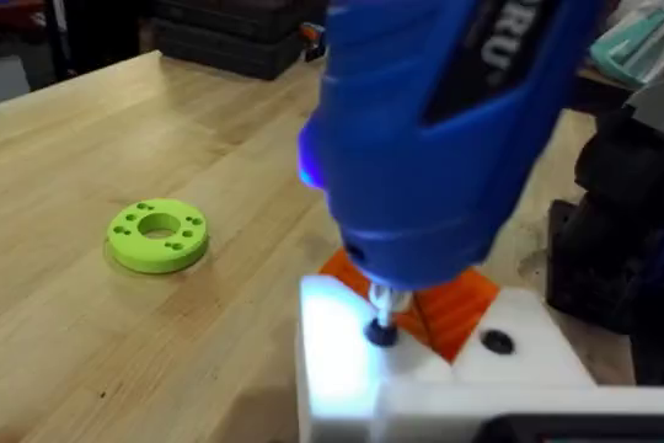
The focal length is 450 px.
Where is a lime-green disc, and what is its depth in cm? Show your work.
Position in the image: (156, 233)
Endpoints: (107, 236), (208, 236)
Size in the image = 208 - 107 = 101 px
Real size: about 8.8 cm
Depth = focal length * real size / size in the image = 450 * 8.8 / 101 = 39.2 cm
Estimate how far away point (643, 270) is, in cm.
40.8
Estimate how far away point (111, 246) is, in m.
0.391
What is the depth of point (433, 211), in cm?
10.2
